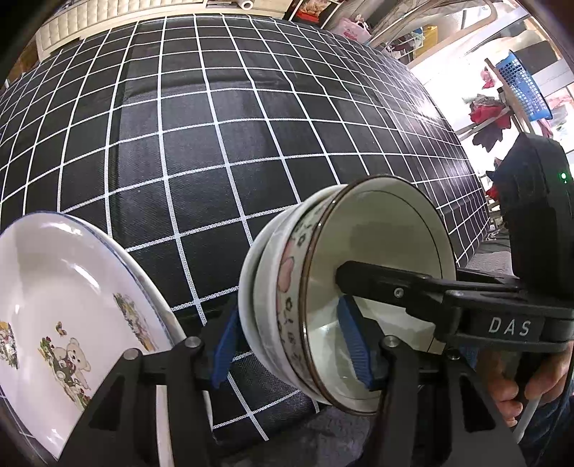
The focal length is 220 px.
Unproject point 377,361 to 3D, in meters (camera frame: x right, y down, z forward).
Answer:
(0.032, 0.045, 0.068)

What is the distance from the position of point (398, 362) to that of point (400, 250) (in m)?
0.090

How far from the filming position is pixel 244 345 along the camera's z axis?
13.7cm

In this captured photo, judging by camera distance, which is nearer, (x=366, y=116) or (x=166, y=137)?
(x=166, y=137)

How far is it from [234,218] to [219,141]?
2.76 inches

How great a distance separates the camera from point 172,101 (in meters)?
0.153

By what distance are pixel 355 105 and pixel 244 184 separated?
0.219 metres

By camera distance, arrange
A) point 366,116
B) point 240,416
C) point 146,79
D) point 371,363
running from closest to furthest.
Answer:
point 371,363, point 240,416, point 146,79, point 366,116

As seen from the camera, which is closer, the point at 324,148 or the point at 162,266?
the point at 162,266

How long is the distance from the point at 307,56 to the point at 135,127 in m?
0.274

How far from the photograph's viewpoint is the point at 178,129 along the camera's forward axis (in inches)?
5.93

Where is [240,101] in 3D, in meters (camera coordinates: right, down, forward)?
(-0.050, -0.138, 0.182)

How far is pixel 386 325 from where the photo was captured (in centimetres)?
13.1

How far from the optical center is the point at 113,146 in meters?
0.123

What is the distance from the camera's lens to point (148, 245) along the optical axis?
12.6 centimetres

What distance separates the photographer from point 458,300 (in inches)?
2.81

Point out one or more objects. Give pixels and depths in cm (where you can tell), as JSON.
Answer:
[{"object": "black checked cloth", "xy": [215, 143], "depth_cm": 16.2}, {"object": "white plate", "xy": [53, 305]}, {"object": "blue basket", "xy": [520, 86]}, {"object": "cream padded board", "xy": [107, 18]}]

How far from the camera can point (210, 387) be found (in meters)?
0.061
